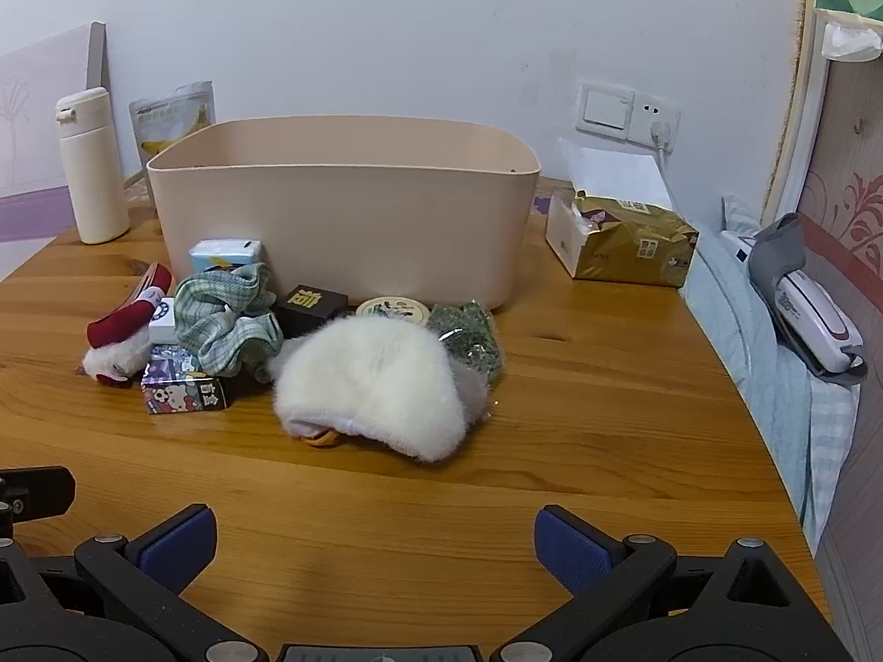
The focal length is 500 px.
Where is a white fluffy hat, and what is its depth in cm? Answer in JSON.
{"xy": [381, 385], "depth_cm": 25.0}
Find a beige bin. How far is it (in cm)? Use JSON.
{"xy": [347, 225], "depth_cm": 31.9}
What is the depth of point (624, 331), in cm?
37.7
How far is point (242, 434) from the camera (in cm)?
27.8
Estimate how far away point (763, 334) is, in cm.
44.1
